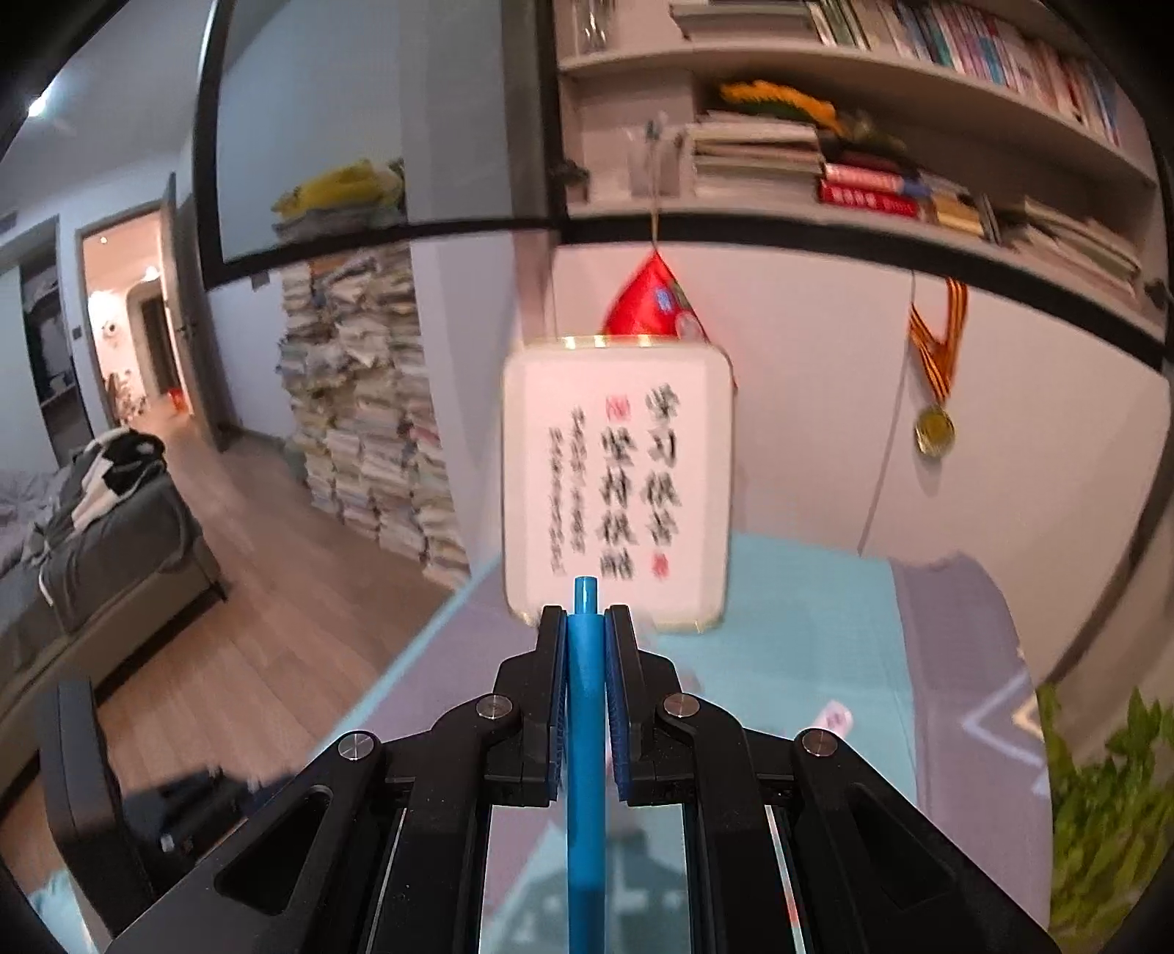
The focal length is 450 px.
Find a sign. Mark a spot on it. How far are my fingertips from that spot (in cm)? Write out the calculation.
Where the fingertips would meet: pixel (586, 626), depth ≈ 12.9 cm
Sign: pixel (617, 432), depth ≈ 36.4 cm
Ahead = object depth − fingertip depth = 36.4 − 12.9 = 23.5 cm
Right of the fingertips ≈ 2.7 cm
Down from the fingertips ≈ -9.3 cm
Distance = √(ahead² + right² + down²) = √(23.5² + 2.7² + (-9.3)²) = 25.4 cm
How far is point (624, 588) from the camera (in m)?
0.378
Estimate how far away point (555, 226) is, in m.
0.597
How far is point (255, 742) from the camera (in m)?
0.736
